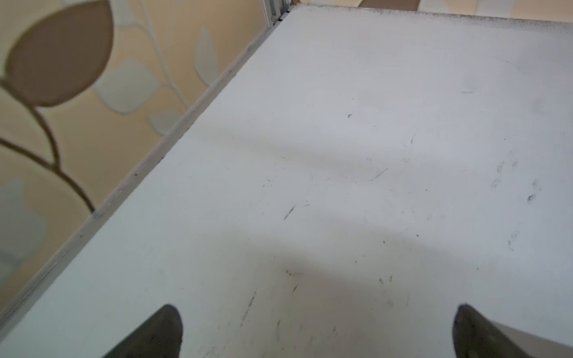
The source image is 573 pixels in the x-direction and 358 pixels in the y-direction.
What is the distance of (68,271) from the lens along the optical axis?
0.751ft

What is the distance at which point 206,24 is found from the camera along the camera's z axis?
0.383 metres

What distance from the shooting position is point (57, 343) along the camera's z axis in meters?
0.199

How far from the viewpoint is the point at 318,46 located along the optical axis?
0.354m

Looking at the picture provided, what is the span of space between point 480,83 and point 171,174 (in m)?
0.322

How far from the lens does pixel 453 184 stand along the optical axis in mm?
203

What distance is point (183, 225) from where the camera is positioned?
231mm

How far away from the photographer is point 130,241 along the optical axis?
0.764 feet

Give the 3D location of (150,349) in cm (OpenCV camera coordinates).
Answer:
(-3.8, 4.5, 8.5)

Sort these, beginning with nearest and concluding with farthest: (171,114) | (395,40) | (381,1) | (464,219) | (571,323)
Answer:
(571,323)
(464,219)
(395,40)
(171,114)
(381,1)

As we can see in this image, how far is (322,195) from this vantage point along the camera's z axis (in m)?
0.222

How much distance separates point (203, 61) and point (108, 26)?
0.420 ft

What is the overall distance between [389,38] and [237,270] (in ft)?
1.043

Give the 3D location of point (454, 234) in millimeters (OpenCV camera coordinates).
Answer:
(119, 37, 181)

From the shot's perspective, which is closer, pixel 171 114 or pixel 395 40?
pixel 395 40

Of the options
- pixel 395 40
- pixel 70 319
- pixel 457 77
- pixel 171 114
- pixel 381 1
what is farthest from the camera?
pixel 381 1

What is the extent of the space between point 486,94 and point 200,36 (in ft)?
1.172

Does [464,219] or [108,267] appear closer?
[464,219]

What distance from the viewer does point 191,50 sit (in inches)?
14.68

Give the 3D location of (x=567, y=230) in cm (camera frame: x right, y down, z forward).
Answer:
(19.3, 3.3, 16.6)

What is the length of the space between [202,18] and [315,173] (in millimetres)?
278
